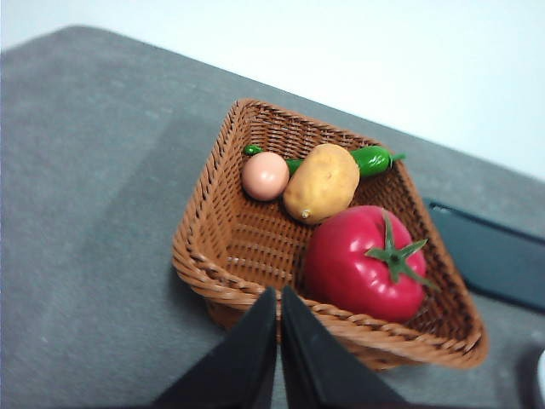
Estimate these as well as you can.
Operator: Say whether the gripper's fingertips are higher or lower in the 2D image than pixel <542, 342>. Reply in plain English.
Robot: In the 2D image, the gripper's fingertips appear higher than pixel <542, 342>.
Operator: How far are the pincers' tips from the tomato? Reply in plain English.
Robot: The tomato sits 12.8cm from the gripper's fingertips.
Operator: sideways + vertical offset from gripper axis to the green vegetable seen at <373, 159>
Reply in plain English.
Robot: Aligning the claw with the green vegetable seen at <373, 159> in the tool frame takes 9.9cm to the right and 2.8cm down.
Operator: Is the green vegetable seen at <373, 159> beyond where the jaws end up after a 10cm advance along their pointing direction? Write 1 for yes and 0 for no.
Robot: 1
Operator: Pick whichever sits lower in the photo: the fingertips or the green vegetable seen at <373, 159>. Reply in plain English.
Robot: In the photo, the fingertips appear lower than the green vegetable seen at <373, 159>.
